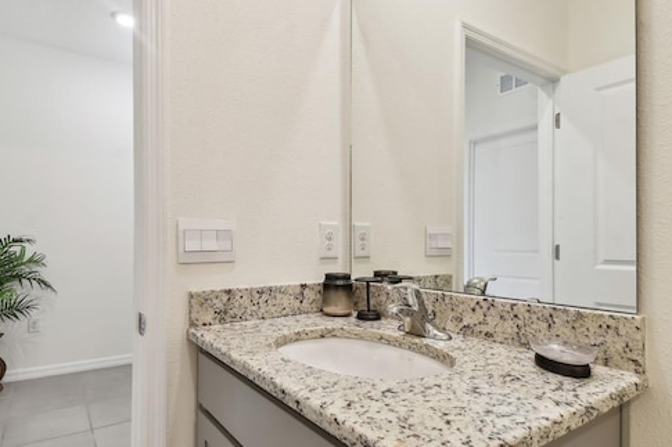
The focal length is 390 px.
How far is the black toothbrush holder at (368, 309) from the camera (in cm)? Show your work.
Edge pixels: (368, 276), (368, 321)
Actual size: about 13.2 cm
Apparent size = 321 - 276 = 45 px
Depth = focal length * actual size / apparent size = 390 * 13.2 / 45 = 114.4 cm
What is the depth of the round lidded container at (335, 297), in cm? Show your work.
Edge pixels: (337, 272), (337, 317)
Actual size: about 13.1 cm
Apparent size = 317 - 272 = 45 px
Depth = focal length * actual size / apparent size = 390 * 13.1 / 45 = 113.5 cm
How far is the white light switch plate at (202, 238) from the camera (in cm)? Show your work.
Edge pixels: (178, 240), (234, 240)
Actual size: about 14.7 cm
Apparent size = 234 - 178 = 56 px
Depth = focal length * actual size / apparent size = 390 * 14.7 / 56 = 102.4 cm
